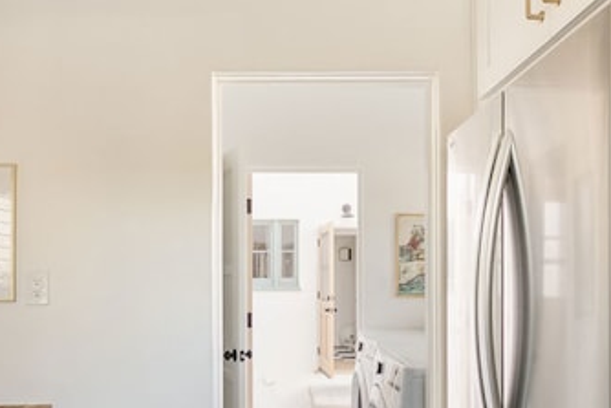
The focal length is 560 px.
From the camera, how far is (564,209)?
1.03m

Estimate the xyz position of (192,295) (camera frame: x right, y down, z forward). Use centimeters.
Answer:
(-41, 34, 202)

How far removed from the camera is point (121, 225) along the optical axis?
203cm

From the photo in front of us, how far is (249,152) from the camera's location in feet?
12.3

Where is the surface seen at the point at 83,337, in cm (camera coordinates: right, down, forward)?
(-82, 49, 197)

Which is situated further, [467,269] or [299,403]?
[299,403]

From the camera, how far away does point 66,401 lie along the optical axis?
1.93m

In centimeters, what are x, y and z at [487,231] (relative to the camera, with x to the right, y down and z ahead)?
(41, 7, 130)

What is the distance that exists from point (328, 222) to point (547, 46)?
500cm

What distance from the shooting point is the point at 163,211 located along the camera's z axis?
205 centimetres

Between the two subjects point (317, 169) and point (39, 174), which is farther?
point (317, 169)

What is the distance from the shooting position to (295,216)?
6.65m

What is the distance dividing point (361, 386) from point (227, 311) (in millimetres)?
862

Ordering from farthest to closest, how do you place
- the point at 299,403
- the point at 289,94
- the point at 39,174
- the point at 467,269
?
the point at 299,403 → the point at 289,94 → the point at 39,174 → the point at 467,269

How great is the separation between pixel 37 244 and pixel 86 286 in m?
0.24

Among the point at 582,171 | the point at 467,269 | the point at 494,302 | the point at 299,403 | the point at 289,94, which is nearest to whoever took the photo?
the point at 582,171

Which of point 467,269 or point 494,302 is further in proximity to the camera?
point 467,269

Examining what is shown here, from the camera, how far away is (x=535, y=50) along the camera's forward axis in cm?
157

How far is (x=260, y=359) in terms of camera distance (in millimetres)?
6199

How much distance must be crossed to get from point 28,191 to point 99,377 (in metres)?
0.73

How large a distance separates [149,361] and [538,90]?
1.53 meters

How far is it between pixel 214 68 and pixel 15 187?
0.85 meters

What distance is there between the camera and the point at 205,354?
1.99 metres
